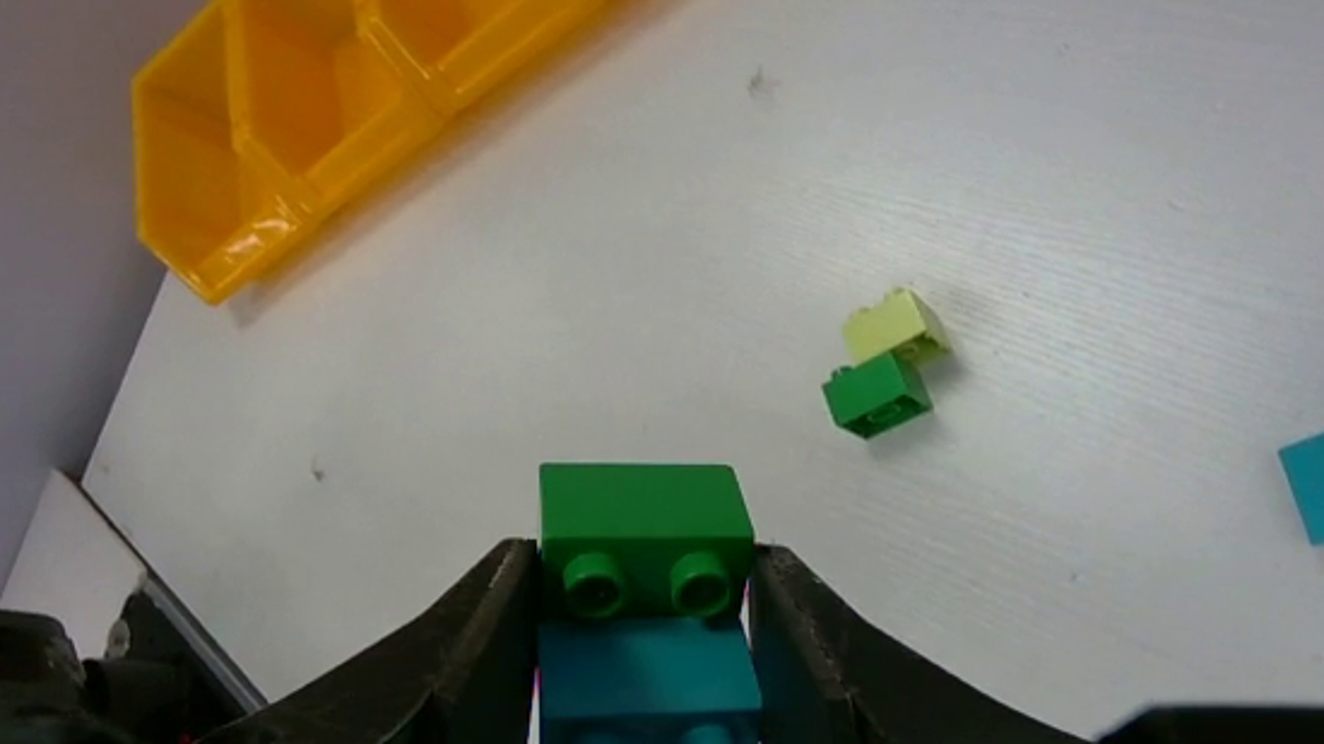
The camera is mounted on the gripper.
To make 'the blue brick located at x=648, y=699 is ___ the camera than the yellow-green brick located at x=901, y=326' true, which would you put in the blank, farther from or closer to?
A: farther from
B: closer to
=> B
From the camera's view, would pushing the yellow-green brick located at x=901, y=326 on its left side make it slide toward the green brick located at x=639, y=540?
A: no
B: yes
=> A
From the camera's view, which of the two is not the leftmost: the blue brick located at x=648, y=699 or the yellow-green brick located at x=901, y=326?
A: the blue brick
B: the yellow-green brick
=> B
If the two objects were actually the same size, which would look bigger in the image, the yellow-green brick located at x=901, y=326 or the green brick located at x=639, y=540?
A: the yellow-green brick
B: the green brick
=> B
